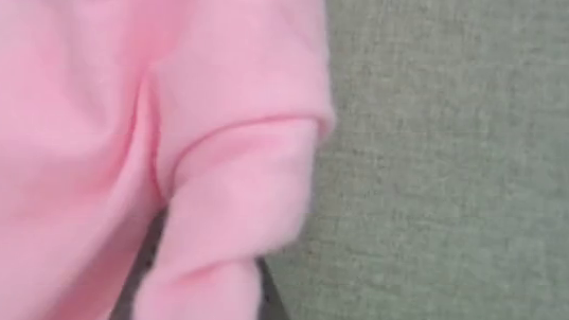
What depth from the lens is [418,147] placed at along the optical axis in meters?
0.130

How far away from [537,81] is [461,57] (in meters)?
0.017

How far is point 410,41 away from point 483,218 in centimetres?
4.8

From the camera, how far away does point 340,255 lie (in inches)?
4.76

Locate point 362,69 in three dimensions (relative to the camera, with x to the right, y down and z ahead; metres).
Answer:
(0.019, -0.023, 0.139)

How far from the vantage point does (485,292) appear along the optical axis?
0.116 meters

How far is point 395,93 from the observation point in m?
0.136

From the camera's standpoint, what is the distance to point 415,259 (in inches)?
4.72

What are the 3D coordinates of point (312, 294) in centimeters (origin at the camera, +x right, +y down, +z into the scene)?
(0.6, 2.9, 11.8)

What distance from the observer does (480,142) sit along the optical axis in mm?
129

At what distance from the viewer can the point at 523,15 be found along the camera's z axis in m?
0.142

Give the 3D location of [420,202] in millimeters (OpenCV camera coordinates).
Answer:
(29, 10, 125)

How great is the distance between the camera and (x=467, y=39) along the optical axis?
14.0cm

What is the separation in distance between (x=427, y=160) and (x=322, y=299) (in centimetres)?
4.0

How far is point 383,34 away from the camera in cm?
14.3
